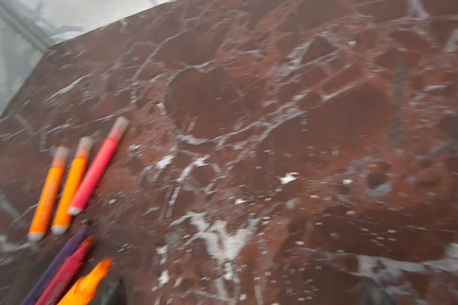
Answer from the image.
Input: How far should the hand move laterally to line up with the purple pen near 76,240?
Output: 17.8 cm left
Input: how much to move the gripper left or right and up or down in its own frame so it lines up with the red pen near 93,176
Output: 18.4 cm left, 12.8 cm down
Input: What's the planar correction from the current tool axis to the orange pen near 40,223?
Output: 24.9 cm left, 17.5 cm down
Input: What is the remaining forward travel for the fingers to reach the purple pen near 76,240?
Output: About 17.2 cm
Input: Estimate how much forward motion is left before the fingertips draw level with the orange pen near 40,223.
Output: About 21.4 cm
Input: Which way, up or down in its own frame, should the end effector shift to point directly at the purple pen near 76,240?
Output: Down
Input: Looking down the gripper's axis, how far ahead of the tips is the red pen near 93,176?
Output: About 24.4 cm
